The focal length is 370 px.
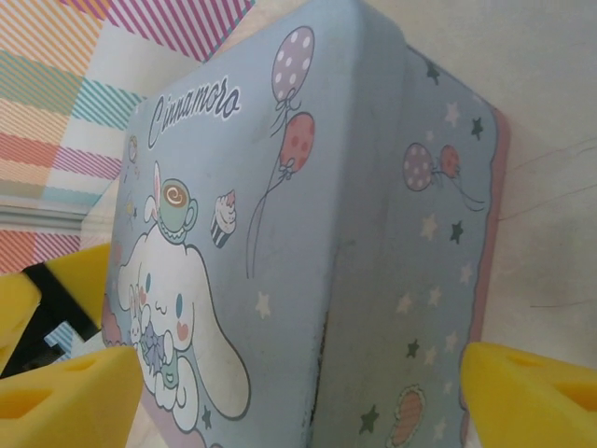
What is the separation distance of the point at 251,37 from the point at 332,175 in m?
0.054

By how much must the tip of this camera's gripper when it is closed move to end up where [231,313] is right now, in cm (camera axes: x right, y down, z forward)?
(-1.8, -1.2, 0.2)

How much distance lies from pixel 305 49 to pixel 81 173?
1.970 feet

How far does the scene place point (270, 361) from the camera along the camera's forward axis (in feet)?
0.265

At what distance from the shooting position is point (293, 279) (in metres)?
0.077

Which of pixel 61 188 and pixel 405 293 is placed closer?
pixel 405 293

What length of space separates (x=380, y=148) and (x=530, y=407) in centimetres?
5.7

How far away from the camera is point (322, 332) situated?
72mm

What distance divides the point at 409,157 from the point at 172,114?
101 millimetres

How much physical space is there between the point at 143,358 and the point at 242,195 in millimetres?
91

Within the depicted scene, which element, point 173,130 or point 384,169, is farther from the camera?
point 173,130

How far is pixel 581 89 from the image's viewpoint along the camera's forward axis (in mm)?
104

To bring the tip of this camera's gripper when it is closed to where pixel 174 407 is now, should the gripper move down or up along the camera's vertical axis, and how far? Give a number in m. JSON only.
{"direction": "down", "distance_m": 0.024}

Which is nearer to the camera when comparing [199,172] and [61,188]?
[199,172]

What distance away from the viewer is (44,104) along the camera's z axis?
39.8 cm

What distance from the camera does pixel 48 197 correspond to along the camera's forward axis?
681 mm

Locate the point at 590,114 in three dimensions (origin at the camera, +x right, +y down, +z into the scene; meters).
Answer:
(0.083, -0.031, 0.102)

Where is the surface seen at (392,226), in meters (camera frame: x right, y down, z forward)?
(0.022, 0.000, 0.082)

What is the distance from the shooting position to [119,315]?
177 mm

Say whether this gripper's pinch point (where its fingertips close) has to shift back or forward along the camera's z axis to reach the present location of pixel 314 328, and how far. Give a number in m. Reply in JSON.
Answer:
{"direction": "back", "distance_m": 0.021}

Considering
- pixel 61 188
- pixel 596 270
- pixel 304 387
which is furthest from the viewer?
pixel 61 188

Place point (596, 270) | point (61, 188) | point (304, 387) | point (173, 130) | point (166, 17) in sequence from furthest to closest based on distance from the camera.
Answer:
point (61, 188) > point (166, 17) > point (173, 130) > point (596, 270) > point (304, 387)

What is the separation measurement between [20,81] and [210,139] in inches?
14.57

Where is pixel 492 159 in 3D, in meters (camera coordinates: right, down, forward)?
(0.060, -0.020, 0.110)

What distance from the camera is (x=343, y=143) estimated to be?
7.1 cm

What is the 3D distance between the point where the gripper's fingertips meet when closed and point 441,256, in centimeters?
4.6

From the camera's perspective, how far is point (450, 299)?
0.102m
